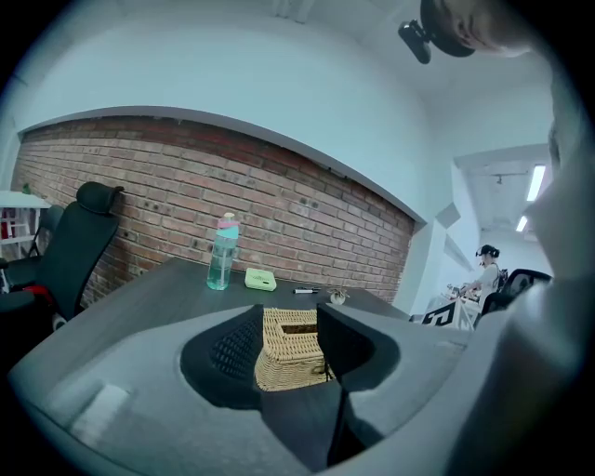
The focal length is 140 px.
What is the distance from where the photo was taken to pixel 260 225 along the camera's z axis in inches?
27.35

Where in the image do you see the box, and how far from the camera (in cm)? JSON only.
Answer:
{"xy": [292, 350], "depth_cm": 17.9}

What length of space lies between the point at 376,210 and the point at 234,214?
3.037 feet

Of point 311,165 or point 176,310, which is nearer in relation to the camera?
point 176,310

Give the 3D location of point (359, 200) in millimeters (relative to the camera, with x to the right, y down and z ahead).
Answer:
(418, -238, 871)

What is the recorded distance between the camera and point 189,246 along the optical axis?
0.590 metres

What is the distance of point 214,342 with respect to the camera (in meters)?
0.054

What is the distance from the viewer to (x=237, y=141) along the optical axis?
0.609 m

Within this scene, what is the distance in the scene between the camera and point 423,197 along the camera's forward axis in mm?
942

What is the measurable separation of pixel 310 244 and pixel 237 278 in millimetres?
423

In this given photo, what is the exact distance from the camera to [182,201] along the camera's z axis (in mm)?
561

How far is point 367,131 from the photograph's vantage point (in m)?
0.691

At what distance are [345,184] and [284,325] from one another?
0.836m

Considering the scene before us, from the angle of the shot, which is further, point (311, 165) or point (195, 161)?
point (311, 165)

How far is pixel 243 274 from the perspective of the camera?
656 millimetres

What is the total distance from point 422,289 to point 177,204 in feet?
6.189

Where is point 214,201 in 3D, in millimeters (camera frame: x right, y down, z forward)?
(-397, -169, 612)
